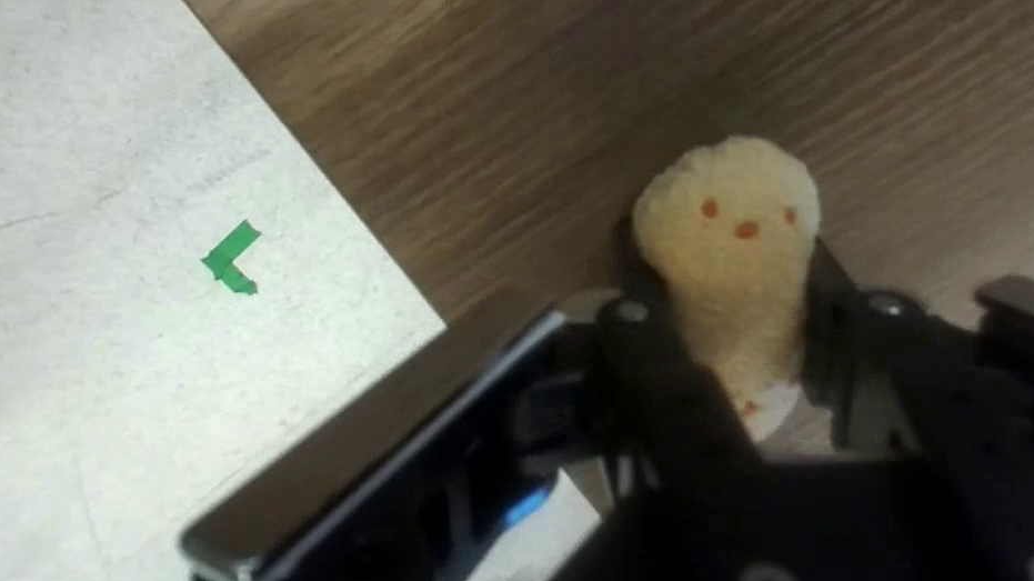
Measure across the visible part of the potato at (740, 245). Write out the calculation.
Real size: about 4.6 cm
Edge pixels: (690, 151), (803, 361)
Size in pixels = sqrt((803 - 690)^2 + (361 - 151)^2) = 238 px
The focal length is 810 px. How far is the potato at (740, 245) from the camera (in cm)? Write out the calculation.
Distance from the camera = focal length * real size / size in pixels = 810 * 4.6 / 238 = 15.7 cm
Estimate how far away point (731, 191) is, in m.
0.154
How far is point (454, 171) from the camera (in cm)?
17.1
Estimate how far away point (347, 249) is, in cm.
91.6
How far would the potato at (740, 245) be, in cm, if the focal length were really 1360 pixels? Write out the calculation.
Distance from the camera = focal length * real size / size in pixels = 1360 * 4.6 / 238 = 26.3 cm
